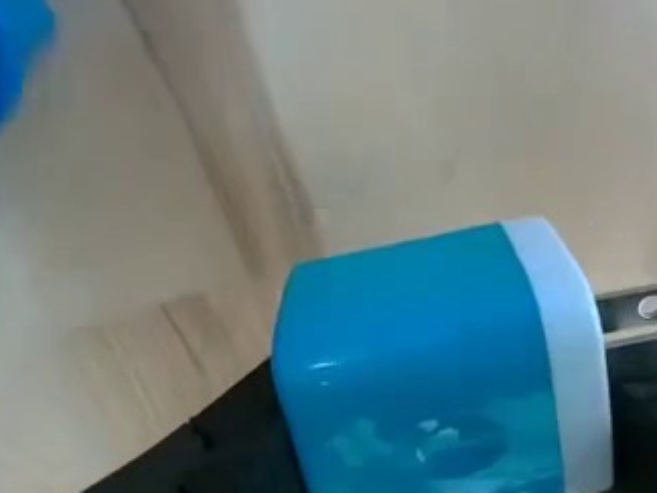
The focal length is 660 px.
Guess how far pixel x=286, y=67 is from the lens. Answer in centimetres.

12.5 centimetres

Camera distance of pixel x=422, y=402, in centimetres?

8.0 centimetres

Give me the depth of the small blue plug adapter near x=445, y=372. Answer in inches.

3.1 inches

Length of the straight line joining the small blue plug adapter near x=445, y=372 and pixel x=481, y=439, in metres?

0.010 metres

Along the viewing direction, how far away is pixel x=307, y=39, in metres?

0.123 metres

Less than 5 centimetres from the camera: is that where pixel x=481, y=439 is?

no

